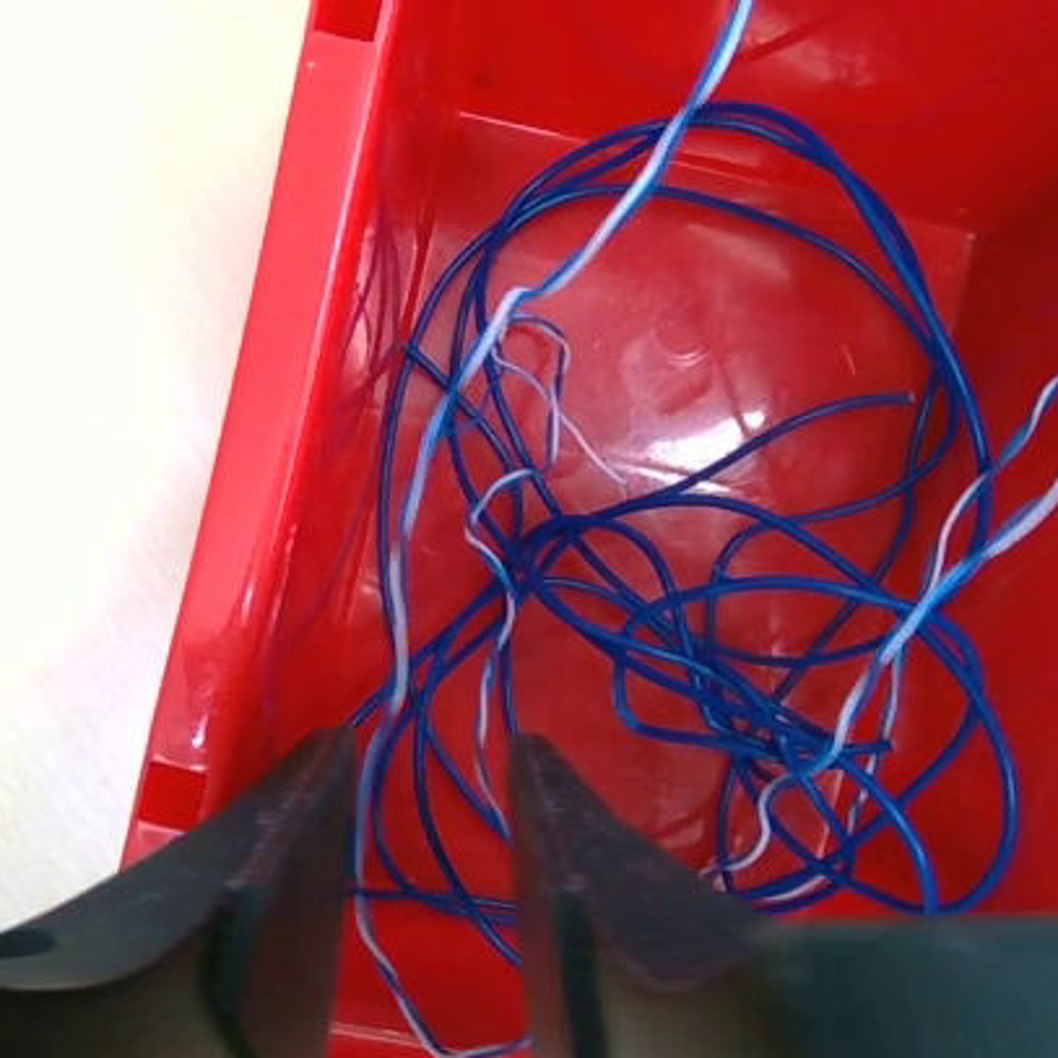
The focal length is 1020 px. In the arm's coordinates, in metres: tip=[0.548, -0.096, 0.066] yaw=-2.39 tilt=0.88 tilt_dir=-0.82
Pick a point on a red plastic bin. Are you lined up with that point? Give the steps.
Red plastic bin: pixel (1041, 136)
Going straight down, the gripper lands at: (438, 725)
Gap right in the image ~ 0.092 m
Gap up in the image ~ 0.089 m
Image right, in the arm's axes = (cos(yaw), sin(yaw)) = (cos(-2.39), sin(-2.39)) = (-0.731, -0.683)
Image up, in the arm's axes = (-sin(yaw), cos(yaw)) = (0.683, -0.731)
Move = gap right * image right + gap up * image up = 0.092 * (-0.731, -0.683) + 0.089 * (0.683, -0.731) = (-0.006, -0.128) m
Goal = tip + move = (0.548, -0.096) + (-0.006, -0.128) = (0.542, -0.224) m
Distance to move = sqrt((-0.006)**2 + (-0.128)**2) = 0.128 m
Lined up (within 0.02 m)? 0.128 >= 0.02, so no
